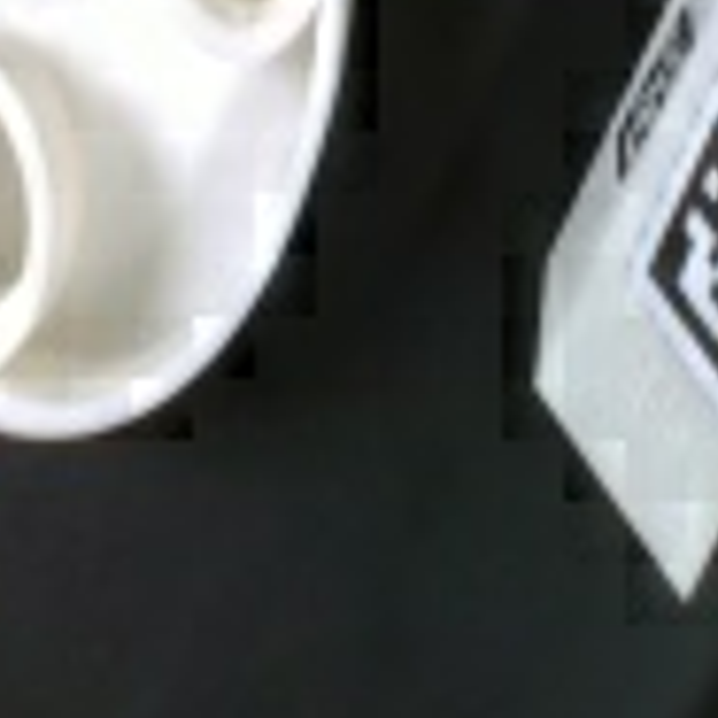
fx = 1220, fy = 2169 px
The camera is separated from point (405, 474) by 0.244 m.
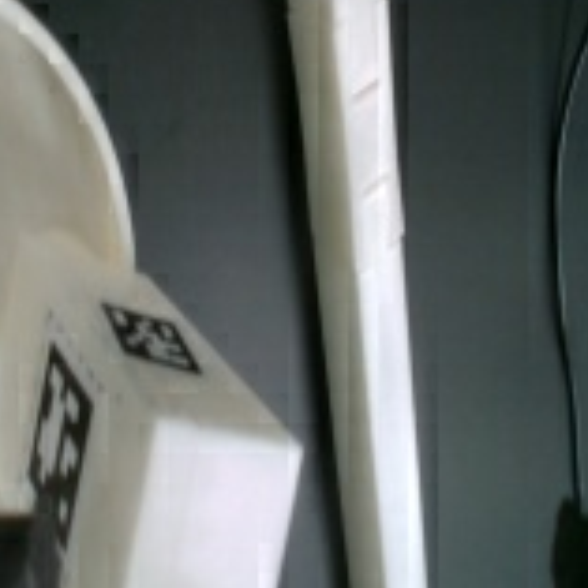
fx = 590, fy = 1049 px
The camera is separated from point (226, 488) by 0.121 m.
